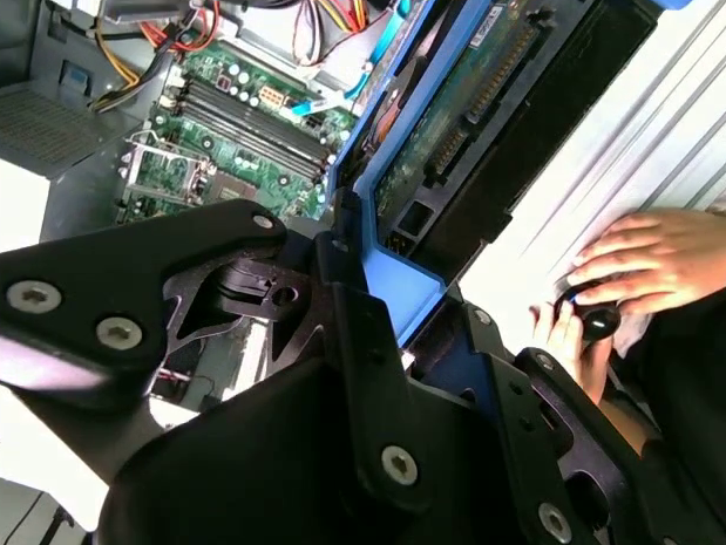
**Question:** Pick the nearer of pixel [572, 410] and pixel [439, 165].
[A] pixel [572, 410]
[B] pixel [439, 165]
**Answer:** [A] pixel [572, 410]

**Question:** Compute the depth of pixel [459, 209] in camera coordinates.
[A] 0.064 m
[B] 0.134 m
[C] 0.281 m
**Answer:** [B] 0.134 m

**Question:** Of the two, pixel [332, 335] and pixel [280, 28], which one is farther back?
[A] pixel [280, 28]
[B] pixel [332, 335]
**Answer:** [A] pixel [280, 28]

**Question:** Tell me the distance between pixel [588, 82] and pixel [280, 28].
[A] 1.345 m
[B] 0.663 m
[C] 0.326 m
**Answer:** [C] 0.326 m

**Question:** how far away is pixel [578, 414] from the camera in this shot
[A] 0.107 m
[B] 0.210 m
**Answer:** [A] 0.107 m

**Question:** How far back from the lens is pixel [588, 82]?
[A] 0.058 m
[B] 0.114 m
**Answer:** [B] 0.114 m

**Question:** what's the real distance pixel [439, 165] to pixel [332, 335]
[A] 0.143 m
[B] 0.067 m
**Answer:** [B] 0.067 m

